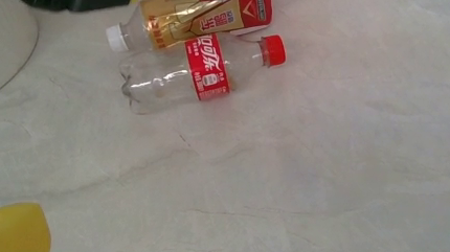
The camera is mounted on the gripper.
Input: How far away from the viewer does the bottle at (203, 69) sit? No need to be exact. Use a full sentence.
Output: The depth of the bottle at (203, 69) is 0.38 m.
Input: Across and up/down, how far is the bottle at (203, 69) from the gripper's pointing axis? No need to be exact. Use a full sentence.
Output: To line the gripper up with the bottle at (203, 69) in its own frame, it should move 0.04 m to the left and 0.10 m down.
